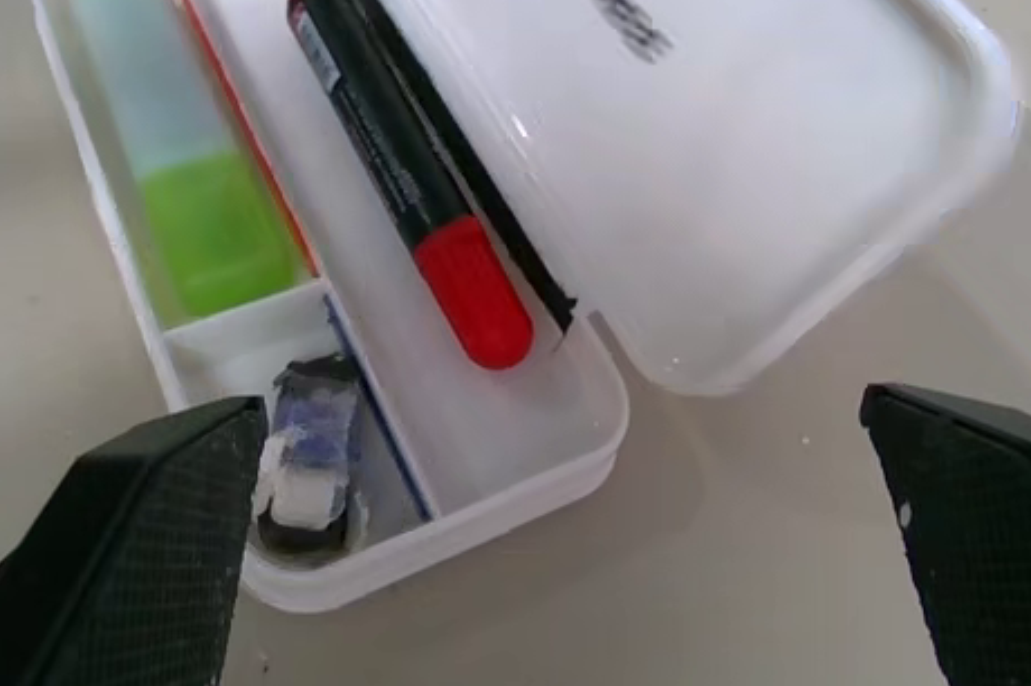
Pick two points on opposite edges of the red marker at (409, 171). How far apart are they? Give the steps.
Actual size ~ 1.7 cm
Edge pixels: (378, 188), (439, 156)
Size in the image = sqrt((439 - 378)**2 + (188 - 156)**2) = 69 px
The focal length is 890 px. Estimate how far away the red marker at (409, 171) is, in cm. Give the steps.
Depth = focal length * actual size / size in the image = 890 * 1.7 / 69 = 21.9 cm
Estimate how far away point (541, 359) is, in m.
0.206
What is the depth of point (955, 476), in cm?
8.3
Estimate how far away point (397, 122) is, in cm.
21.3
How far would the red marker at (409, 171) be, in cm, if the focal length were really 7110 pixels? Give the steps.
Depth = focal length * actual size / size in the image = 7110 * 1.7 / 69 = 175.2 cm
